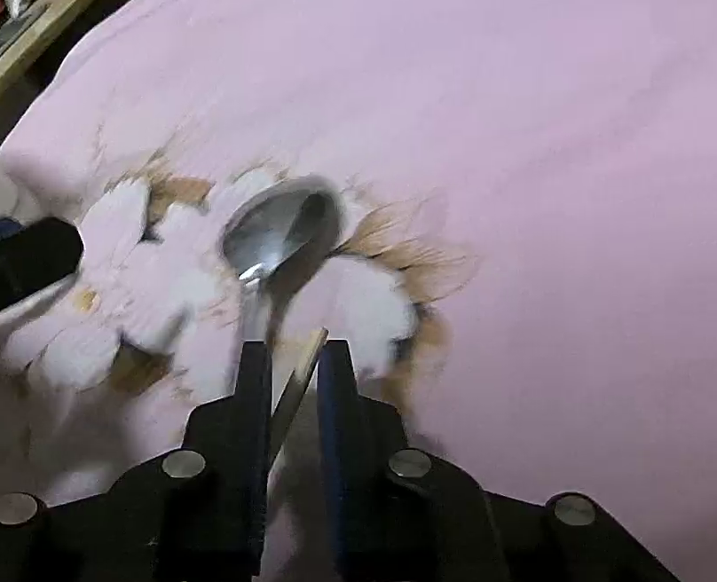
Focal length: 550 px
> Compute the depth of the point at <391, 115> in camera coordinates. Answer in millimeters. Number only.
192
> Compute the depth of the point at <312, 477> in camera coordinates. Answer in millimeters. Number only.
128
> Compute the depth of the point at <677, 398> in camera coordinates. Answer in millimeters. Number only.
108
> Compute the depth of the point at <93, 198> in camera coordinates. Answer in millimeters. Number only.
234
> Compute the depth of the point at <301, 452> in camera coordinates. Answer in millimeters. Number only.
132
> Compute the depth of the point at <404, 540> in camera coordinates. Answer in millimeters. Number only.
74
